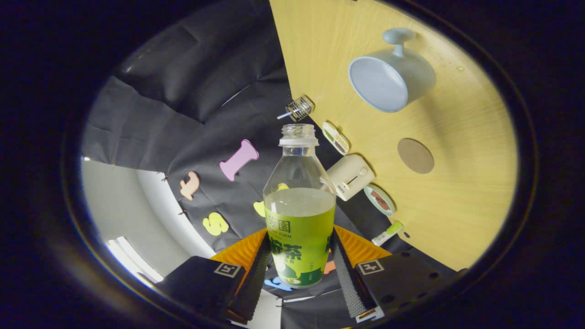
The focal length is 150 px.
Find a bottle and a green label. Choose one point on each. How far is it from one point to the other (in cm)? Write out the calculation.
Bottle: at (299, 190), depth ≈ 10.3 cm
Green label: at (299, 234), depth ≈ 9.9 cm
Offset across the image ≈ 3.9 cm
Depth offset = 10.3 - 9.9 = 0.4 cm
Straight-line distance = sqrt(offset across the image^2 + depth offset^2) = sqrt(3.9^2 + 0.4^2) = 3.9 cm
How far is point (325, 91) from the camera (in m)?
0.452
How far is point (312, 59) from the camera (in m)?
0.317
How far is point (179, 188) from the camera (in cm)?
93.6
